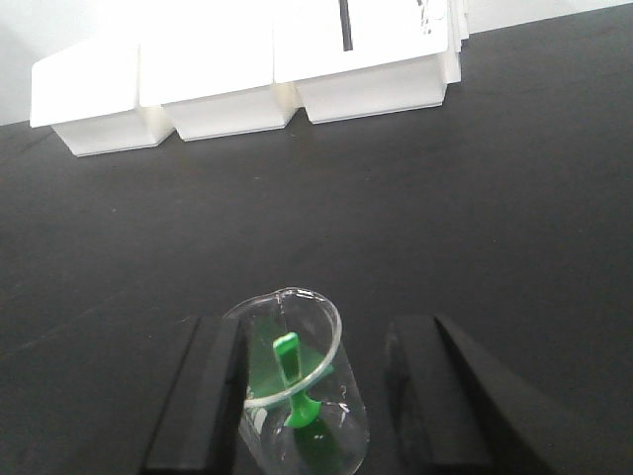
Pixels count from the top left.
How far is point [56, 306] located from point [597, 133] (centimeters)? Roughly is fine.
39cm
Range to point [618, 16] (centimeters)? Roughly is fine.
50cm
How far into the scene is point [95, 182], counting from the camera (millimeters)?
514mm
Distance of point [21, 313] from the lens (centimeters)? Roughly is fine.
34cm
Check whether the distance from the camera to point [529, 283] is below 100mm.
no
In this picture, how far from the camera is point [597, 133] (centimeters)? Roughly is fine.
33cm
